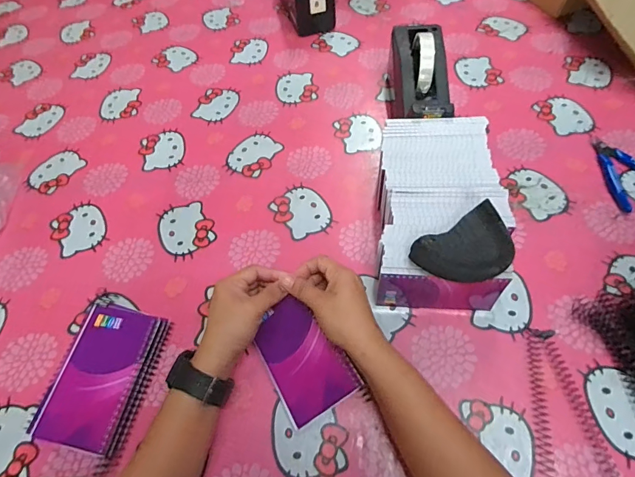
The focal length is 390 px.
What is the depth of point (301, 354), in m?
0.411
